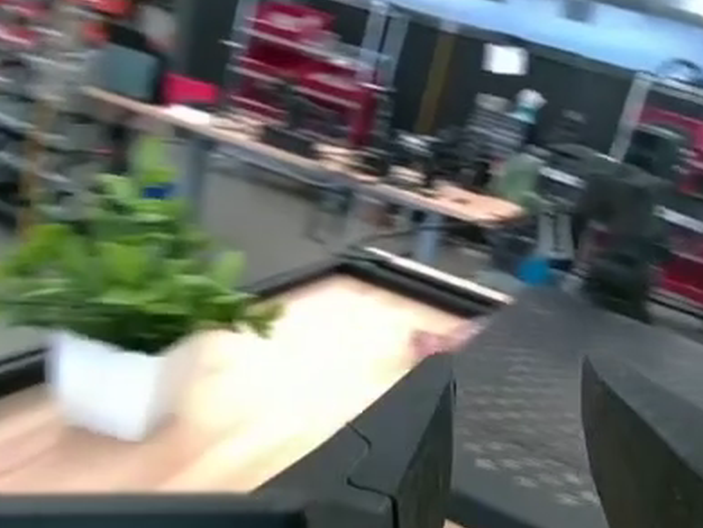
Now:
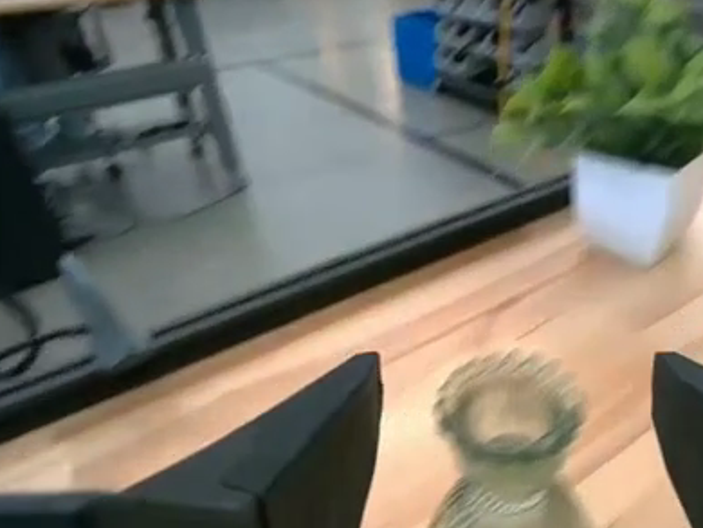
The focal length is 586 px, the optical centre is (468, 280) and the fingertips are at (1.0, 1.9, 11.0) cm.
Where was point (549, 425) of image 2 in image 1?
out of view
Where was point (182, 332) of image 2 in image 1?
out of view
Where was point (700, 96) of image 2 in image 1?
[176, 292]
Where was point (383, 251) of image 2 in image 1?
out of view
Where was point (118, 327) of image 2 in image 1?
out of view
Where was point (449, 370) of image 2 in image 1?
out of view
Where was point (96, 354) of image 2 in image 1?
out of view
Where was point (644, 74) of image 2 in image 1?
[122, 270]
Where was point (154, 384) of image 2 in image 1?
out of view
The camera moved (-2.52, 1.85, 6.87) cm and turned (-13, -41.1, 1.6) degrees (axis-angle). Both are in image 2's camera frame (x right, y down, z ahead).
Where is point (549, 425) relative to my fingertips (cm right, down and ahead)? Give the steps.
Same point in image 1: out of view, so can't triangulate
Depth ~ 18.2 cm
Right of the camera = (x - centre x) * depth / focal length = (549 - 468) * 18.2 / 586 = 2.5 cm
Down from the camera = (y - centre y) * depth / focal length = (425 - 280) * 18.2 / 586 = 4.5 cm
From the fingertips = (right, down, depth) - fingertips = (2.5, 4.5, 18.2) - (1.0, 1.9, 11.0) = (1.5, 2.6, 7.2) cm
Would closing now pinch that exact spot? no
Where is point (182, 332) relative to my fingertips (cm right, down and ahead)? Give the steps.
Same point in image 1: out of view, so can't triangulate
Depth ~ 31.4 cm
Right of the camera = (x - centre x) * depth / focal length = (182 - 468) * 31.4 / 586 = -15.3 cm
Down from the camera = (y - centre y) * depth / focal length = (332 - 280) * 31.4 / 586 = 2.8 cm
From the fingertips = (right, down, depth) - fingertips = (-15.3, 2.8, 31.4) - (1.0, 1.9, 11.0) = (-16.3, 0.9, 20.4) cm
Would closing now pinch that exact spot? no
